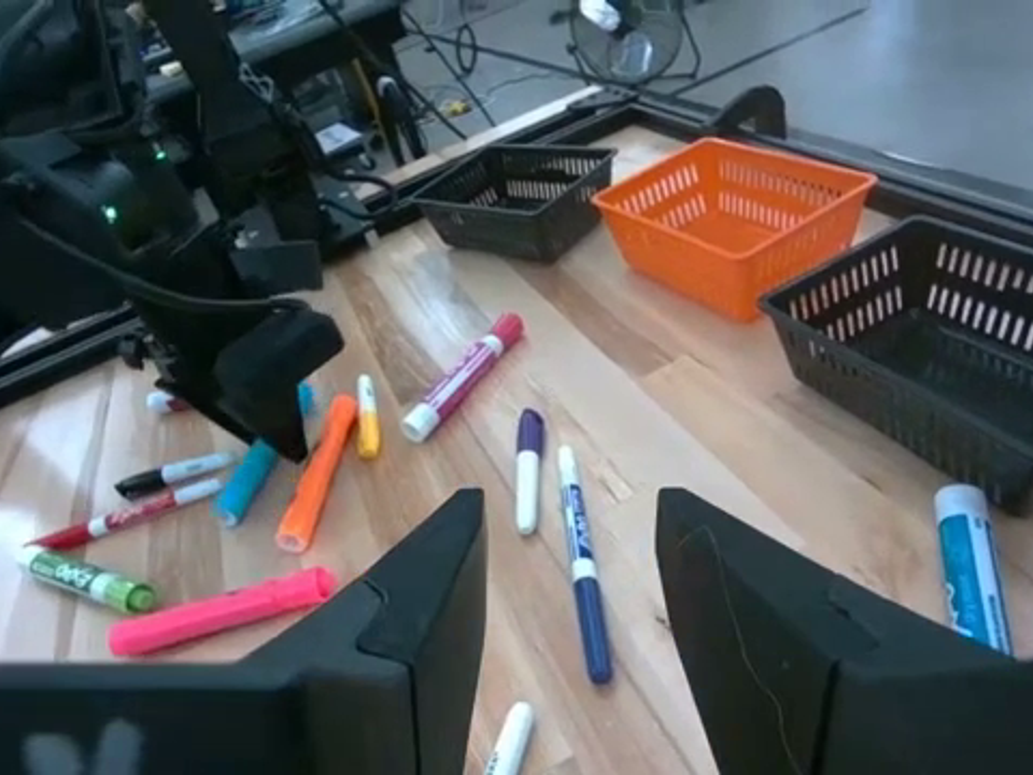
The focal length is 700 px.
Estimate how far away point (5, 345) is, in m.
0.716
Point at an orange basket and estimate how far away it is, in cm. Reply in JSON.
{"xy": [739, 214], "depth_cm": 52.3}
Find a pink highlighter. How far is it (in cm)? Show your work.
Position in the image: (203, 616)
Opposite edges: (111, 643), (333, 582)
Size in pixels = √((333 - 111)² + (643 - 582)²) = 230 px
Physical size ≈ 11.8 cm
Distance from the camera = focal length · physical size / size in pixels = 700 · 11.8 / 230 = 35.9 cm
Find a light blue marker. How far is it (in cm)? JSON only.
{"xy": [963, 509], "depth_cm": 27.6}
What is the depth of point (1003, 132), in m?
2.207
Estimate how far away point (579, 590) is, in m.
0.309
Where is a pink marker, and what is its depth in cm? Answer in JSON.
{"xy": [489, 347], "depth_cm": 46.8}
